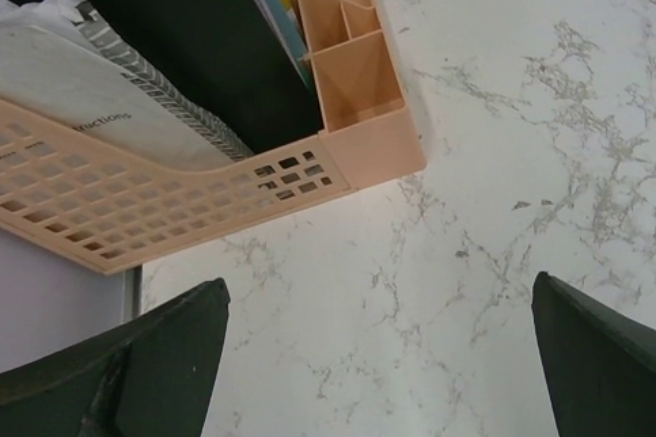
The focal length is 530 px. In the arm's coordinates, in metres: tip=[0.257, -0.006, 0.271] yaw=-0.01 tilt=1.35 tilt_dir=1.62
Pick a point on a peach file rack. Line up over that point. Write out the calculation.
Peach file rack: at (75, 194)
Spot straight below the gripper: (476, 409)
Gap right in the image ~ -0.267 m
Gap up in the image ~ 0.144 m
Image right, in the arm's axes = (cos(yaw), sin(yaw)) = (cos(-0.01), sin(-0.01)) = (1.000, -0.010)
Image up, in the arm's axes = (-sin(yaw), cos(yaw)) = (0.010, 1.000)
Move = gap right * image right + gap up * image up = -0.267 * (1.000, -0.010) + 0.144 * (0.010, 1.000) = (-0.266, 0.147) m
Target = tip + move = (0.257, -0.006) + (-0.266, 0.147) = (-0.009, 0.141) m
Distance to move = sqrt((-0.266)**2 + 0.147**2) = 0.304 m
Lined up before moving (within 0.02 m)? 0.304 >= 0.02, so no
